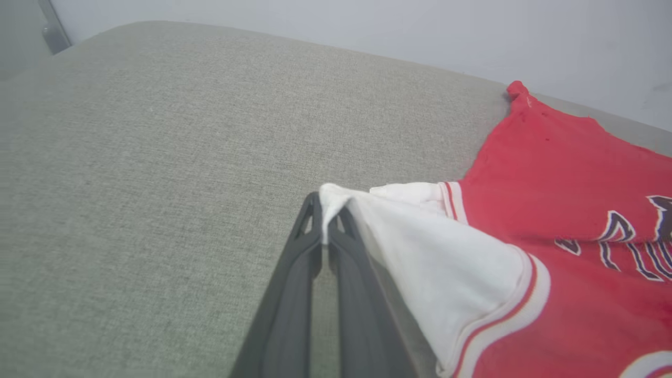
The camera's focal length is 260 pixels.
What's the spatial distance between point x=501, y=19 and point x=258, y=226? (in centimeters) 63.1 cm
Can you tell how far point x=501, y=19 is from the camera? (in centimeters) 50.7 cm
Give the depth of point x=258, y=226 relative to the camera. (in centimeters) 16.5 cm
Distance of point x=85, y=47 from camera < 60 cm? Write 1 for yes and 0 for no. 1
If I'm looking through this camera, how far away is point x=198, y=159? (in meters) 0.191 m
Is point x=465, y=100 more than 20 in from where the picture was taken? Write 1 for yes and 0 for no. 0
